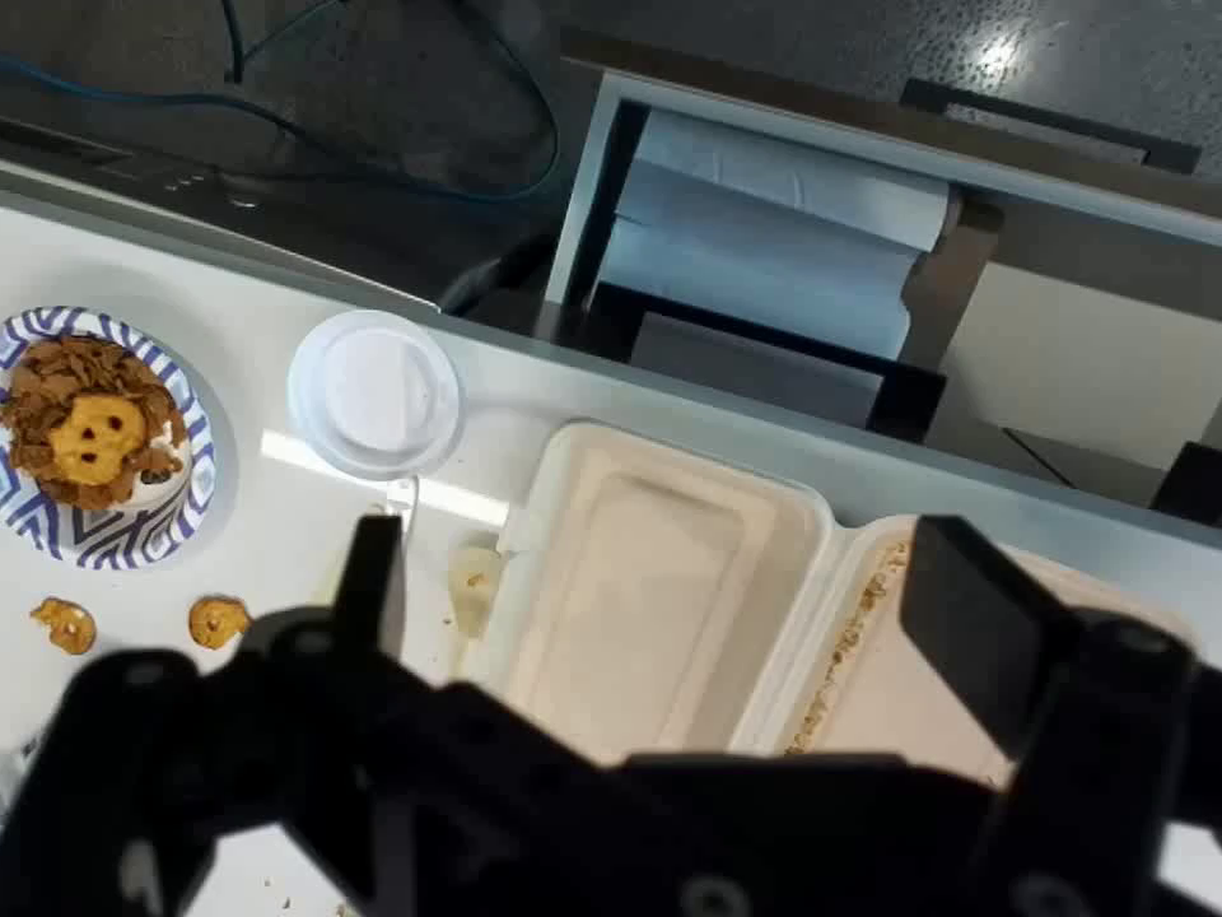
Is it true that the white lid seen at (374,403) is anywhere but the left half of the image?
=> no
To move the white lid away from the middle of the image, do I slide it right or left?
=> left
